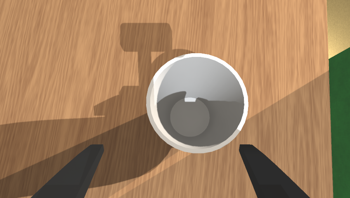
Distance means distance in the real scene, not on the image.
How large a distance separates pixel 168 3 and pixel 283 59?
0.17 metres

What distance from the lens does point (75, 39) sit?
292 millimetres

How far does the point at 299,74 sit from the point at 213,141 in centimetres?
17.3

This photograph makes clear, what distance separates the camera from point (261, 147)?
0.858 feet

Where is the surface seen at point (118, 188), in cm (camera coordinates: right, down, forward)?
(-6.5, 10.3, 25.5)

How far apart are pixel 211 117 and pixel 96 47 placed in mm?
174

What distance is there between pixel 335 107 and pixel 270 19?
2.082 feet

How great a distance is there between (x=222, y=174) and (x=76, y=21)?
0.27m

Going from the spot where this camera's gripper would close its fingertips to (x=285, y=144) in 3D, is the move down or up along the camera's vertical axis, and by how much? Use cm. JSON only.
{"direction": "down", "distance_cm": 2.5}

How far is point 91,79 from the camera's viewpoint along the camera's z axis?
28.1 centimetres

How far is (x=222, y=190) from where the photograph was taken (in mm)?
253

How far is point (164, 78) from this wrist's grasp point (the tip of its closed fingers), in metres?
0.07

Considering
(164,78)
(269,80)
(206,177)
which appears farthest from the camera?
(269,80)

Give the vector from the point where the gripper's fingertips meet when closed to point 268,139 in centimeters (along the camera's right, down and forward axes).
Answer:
(11.3, 2.0, 12.9)

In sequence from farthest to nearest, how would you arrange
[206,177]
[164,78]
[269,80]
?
[269,80]
[206,177]
[164,78]

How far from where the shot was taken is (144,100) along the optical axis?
27.4cm

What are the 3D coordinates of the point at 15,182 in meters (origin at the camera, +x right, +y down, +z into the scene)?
(-0.186, 0.097, 0.258)

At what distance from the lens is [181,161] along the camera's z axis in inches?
10.22

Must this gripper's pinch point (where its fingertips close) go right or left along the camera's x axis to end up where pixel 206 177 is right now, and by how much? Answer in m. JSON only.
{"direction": "right", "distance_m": 0.039}

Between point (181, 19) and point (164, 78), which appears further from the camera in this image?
point (181, 19)

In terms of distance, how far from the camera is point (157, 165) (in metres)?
0.26

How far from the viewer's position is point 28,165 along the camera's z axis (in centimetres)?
26.1

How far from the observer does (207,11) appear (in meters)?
0.30

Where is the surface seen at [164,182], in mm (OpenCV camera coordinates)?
(-12, 97, 255)

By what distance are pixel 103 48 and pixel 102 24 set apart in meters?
0.03
